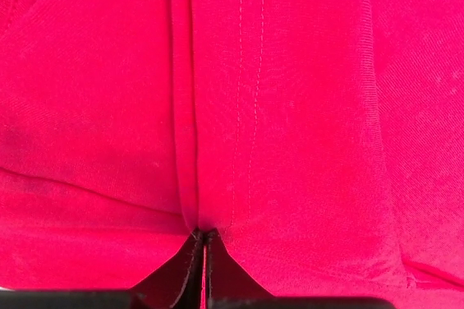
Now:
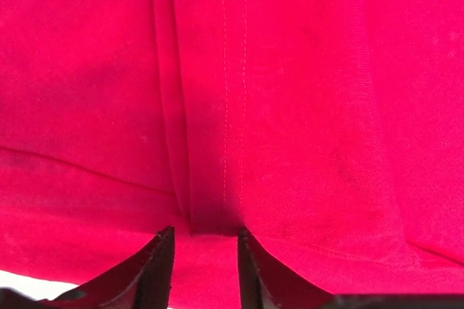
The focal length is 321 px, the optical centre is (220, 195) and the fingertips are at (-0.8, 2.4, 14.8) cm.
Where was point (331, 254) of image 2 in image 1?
[328, 274]
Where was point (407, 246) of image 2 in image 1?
[403, 268]
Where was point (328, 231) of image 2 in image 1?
[327, 253]
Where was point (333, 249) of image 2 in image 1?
[329, 269]
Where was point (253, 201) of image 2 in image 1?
[259, 224]
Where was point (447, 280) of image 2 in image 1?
[443, 301]
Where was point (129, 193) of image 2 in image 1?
[139, 215]
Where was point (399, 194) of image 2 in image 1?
[397, 219]
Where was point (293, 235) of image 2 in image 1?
[293, 256]
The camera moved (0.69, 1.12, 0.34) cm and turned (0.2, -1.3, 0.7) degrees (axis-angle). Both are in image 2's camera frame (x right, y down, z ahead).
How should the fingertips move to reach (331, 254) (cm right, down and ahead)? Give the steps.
In image 1: (328, 274)
Lens distortion: small
With the camera's turn undone = (328, 274) rotated by (-0.2, 1.3, -0.7) degrees = (337, 274)
Parallax in y = 274 - 254 = 20 px
Pixels from centre = 274 - 195 = 79 px
Depth = (focal length * move down - pixels from centre * move ahead) / parallax = (321 * 1.12 - 79 * 0.34) / 20 = (359.52 - 26.86) / 20 = 332.66 / 20 = 16.6 cm
Right of the camera = (x - centre x) * depth / focal length = (331 - 220) * 16.6 / 321 = 5.7 cm
Down from the camera = (y - centre y) * depth / focal length = (254 - 195) * 16.6 / 321 = 3.1 cm
Offset = (right, down, depth) - fingertips = (5.7, 3.1, 16.6) - (-0.8, 2.4, 14.8) = (6.5, 0.7, 1.8) cm
Is that point where the fingertips would close? no
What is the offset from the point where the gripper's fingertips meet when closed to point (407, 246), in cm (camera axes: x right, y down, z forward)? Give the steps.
In image 1: (403, 268)
Lens distortion: small
With the camera's turn undone = (403, 268) rotated by (-0.2, 1.3, -0.7) degrees = (414, 268)
Parallax in y = 268 - 246 = 22 px
Pixels from centre = 268 - 195 = 73 px
Depth = (focal length * move down - pixels from centre * move ahead) / parallax = (321 * 1.12 - 73 * 0.34) / 22 = (359.52 - 24.82) / 22 = 334.7 / 22 = 15.2 cm
Right of the camera = (x - centre x) * depth / focal length = (407 - 220) * 15.2 / 321 = 8.9 cm
Down from the camera = (y - centre y) * depth / focal length = (246 - 195) * 15.2 / 321 = 2.4 cm
Offset = (right, down, depth) - fingertips = (8.9, 2.4, 15.2) - (-0.8, 2.4, 14.8) = (9.7, 0.0, 0.4) cm
Is that point where the fingertips would close? no
